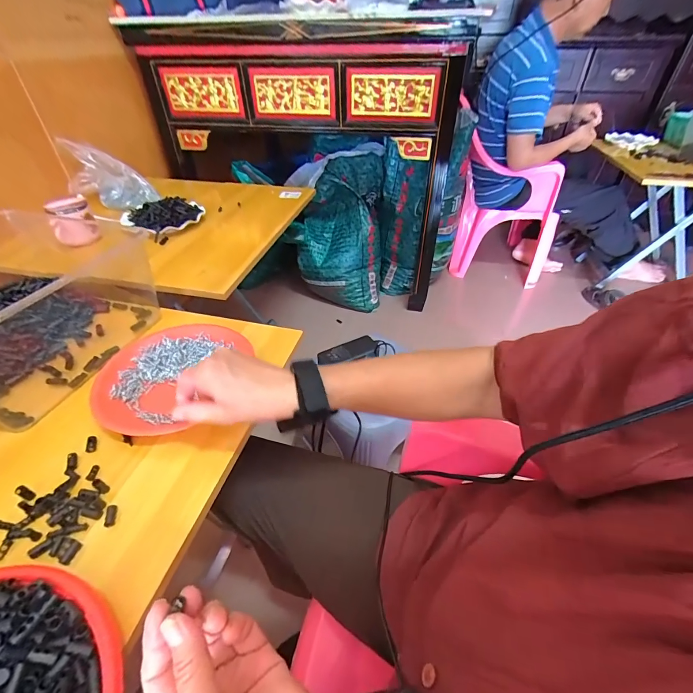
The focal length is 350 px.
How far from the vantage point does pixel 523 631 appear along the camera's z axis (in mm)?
225

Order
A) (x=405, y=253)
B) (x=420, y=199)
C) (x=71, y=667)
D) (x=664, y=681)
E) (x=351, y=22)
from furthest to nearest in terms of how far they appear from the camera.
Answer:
(x=405, y=253), (x=420, y=199), (x=351, y=22), (x=71, y=667), (x=664, y=681)

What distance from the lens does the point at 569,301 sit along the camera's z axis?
62.13 inches

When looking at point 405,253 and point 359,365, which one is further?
point 405,253

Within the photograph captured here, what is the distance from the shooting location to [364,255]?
1405mm

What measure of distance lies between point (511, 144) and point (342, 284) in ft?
2.491

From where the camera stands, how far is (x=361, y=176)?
131.1cm

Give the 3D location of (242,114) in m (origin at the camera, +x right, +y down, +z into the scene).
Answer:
(-0.317, -0.706, 1.069)

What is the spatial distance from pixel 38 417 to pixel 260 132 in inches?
41.12

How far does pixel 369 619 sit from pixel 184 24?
132.9cm

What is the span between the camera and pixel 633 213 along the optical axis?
1.572 m

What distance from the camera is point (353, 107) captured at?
1018 mm

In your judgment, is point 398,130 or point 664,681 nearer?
point 664,681

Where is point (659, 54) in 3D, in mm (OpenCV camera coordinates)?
(1293, -1205, 1456)

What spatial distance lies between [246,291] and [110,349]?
91.7cm

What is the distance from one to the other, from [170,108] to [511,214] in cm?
131.4

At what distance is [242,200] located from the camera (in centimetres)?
116.1

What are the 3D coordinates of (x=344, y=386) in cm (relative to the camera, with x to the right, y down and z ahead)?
(-0.2, 3.8, 34.3)

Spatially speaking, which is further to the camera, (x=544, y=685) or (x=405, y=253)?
(x=405, y=253)

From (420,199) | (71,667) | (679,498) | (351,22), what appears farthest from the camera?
(420,199)

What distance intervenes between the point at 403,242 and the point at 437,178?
29.9 cm

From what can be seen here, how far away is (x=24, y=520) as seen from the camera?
33.8 centimetres

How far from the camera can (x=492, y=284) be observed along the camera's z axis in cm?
159.5
